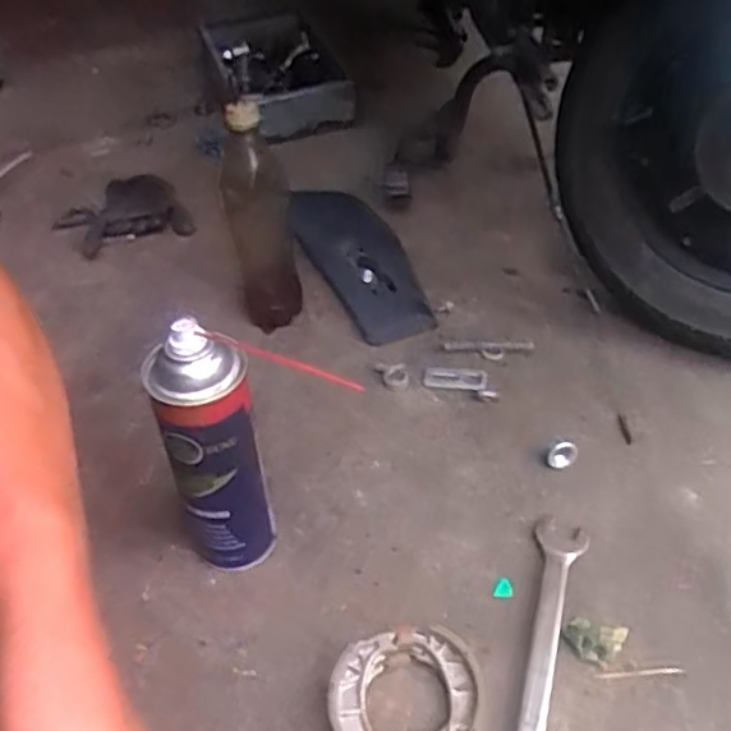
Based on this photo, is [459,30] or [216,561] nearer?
[216,561]

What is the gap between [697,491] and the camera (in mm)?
624

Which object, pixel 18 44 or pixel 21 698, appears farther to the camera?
pixel 18 44

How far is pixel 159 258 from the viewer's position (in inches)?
37.36

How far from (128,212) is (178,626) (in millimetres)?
640

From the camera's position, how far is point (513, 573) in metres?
0.585

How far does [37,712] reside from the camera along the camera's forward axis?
0.259 metres

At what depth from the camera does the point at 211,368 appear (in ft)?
1.576

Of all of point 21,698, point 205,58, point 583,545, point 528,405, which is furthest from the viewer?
point 205,58

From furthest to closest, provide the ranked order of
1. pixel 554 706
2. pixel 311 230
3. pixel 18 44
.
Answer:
1. pixel 18 44
2. pixel 311 230
3. pixel 554 706

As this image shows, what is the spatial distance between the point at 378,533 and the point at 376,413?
14.2 centimetres

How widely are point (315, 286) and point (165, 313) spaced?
18.1cm

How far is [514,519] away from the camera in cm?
62.1

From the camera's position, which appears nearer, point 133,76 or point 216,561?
point 216,561

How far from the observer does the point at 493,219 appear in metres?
1.018

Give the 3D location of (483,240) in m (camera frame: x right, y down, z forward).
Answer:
(0.162, -0.171, 1.030)

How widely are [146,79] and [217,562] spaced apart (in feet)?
3.829

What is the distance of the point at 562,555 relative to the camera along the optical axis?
0.580 meters

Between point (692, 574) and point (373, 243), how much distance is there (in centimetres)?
51.2

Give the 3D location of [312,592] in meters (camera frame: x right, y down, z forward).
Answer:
(-0.042, 0.179, 0.592)

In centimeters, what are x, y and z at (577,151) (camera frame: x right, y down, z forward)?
(23.5, -23.8, 83.5)

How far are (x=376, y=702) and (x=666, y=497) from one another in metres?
0.289

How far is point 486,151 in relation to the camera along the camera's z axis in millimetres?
1134
